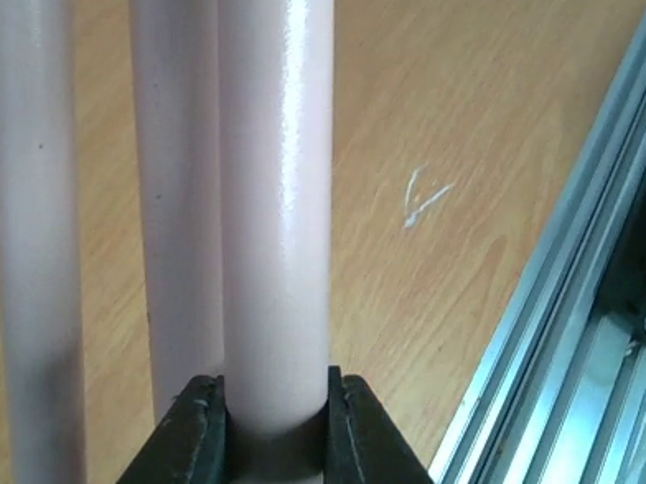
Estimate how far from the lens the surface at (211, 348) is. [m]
Depth: 0.099 m.
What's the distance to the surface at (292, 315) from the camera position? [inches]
Roughly 3.0 in from the viewpoint.
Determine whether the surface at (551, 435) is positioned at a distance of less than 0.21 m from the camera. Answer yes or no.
No
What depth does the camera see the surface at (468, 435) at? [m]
Somewhere near 0.358 m.
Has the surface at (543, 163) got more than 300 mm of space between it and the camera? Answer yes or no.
Yes
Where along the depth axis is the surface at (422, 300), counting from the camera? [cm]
Maybe 37.1 cm.
